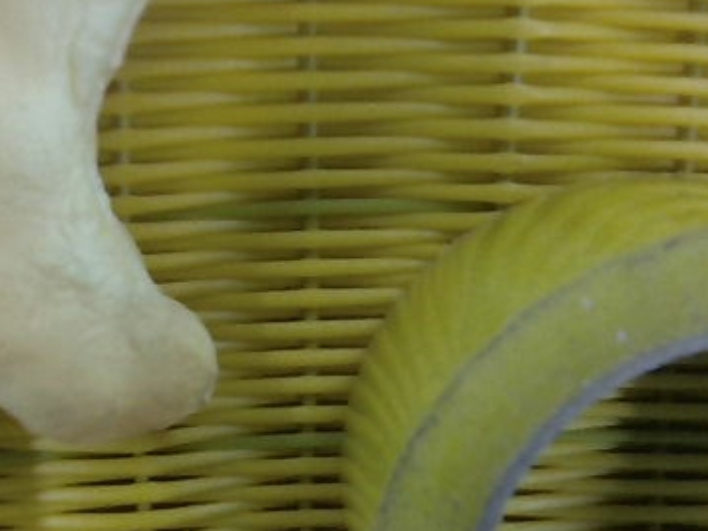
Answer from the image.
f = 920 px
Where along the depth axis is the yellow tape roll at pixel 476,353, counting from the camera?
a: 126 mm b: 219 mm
a
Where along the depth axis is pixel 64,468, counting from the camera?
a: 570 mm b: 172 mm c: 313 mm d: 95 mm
b
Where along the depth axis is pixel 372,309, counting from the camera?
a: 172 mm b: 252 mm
a
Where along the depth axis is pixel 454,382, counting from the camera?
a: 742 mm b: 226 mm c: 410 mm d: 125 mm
d
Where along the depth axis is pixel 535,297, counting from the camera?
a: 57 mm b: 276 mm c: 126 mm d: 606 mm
c
